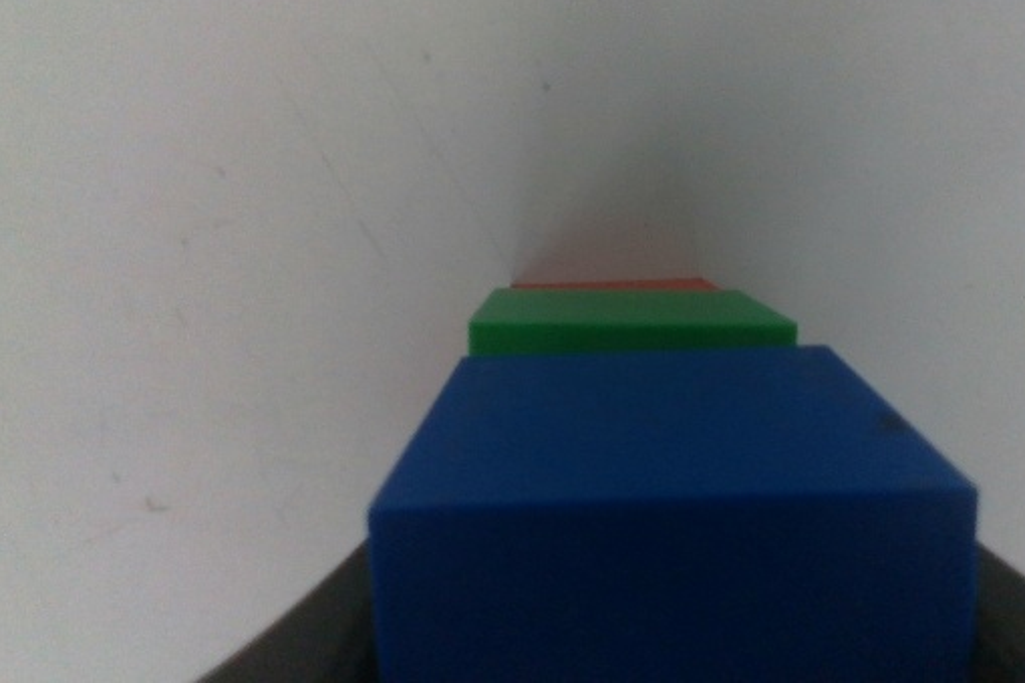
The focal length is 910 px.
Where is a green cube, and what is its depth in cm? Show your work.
Position in the image: (532, 321)
Opposite edges: (469, 323), (777, 313)
Apparent size = sqrt((777 - 469)^2 + (323 - 313)^2) = 308 px
Actual size ≈ 6.1 cm
Depth = focal length * actual size / apparent size = 910 * 6.1 / 308 = 18.0 cm
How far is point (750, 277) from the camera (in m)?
0.235
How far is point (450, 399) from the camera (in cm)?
12.5
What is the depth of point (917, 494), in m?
0.088
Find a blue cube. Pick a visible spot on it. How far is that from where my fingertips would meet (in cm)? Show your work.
Where the fingertips would meet: at (658, 558), depth ≈ 11.9 cm
Blue cube: at (665, 514), depth ≈ 8.7 cm
Forward = object depth - fingertip depth = 8.7 - 11.9 = -3.2 cm
Right of the fingertips ≈ 0.0 cm
Down from the fingertips ≈ -1.3 cm
Distance = sqrt(forward^2 + right^2 + down^2) = sqrt((-3.2)^2 + 0.0^2 + (-1.3)^2) = 3.5 cm
